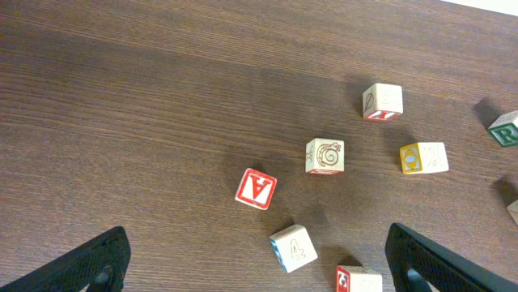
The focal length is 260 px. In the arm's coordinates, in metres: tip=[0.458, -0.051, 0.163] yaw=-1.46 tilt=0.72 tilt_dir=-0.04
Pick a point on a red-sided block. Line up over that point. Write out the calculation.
Red-sided block: at (358, 281)
Going straight down, the gripper lands at: (235, 223)
Offset right in the picture ≈ 0.111 m
Offset up in the picture ≈ -0.049 m
Picture right, in the arm's axes = (cos(yaw), sin(yaw)) = (cos(-1.46), sin(-1.46)) = (0.111, -0.994)
Picture up, in the arm's axes = (-sin(yaw), cos(yaw)) = (0.994, 0.111)
Move = offset right × picture right + offset up × picture up = 0.111 × (0.111, -0.994) + (-0.049) × (0.994, 0.111) = (-0.036, -0.116) m
Target = tip + move = (0.458, -0.051) + (-0.036, -0.116) = (0.422, -0.167) m
Length of the move = √((-0.036)² + (-0.116)²) = 0.121 m
Already lined up (within 0.02 m)? 0.121 ≥ 0.02, so no
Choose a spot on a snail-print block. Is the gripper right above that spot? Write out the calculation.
Snail-print block: at (324, 156)
Going straight down, the gripper lands at: (235, 223)
Offset right in the picture ≈ 0.084 m
Offset up in the picture ≈ 0.064 m
Picture right, in the arm's axes = (cos(yaw), sin(yaw)) = (cos(-1.46), sin(-1.46)) = (0.111, -0.994)
Picture up, in the arm's axes = (-sin(yaw), cos(yaw)) = (0.994, 0.111)
Move = offset right × picture right + offset up × picture up = 0.084 × (0.111, -0.994) + 0.064 × (0.994, 0.111) = (0.073, -0.076) m
Target = tip + move = (0.458, -0.051) + (0.073, -0.076) = (0.531, -0.127) m
Length of the move = √(0.073² + (-0.076)²) = 0.105 m
Lined up (within 0.02 m)? 0.105 ≥ 0.02, so no
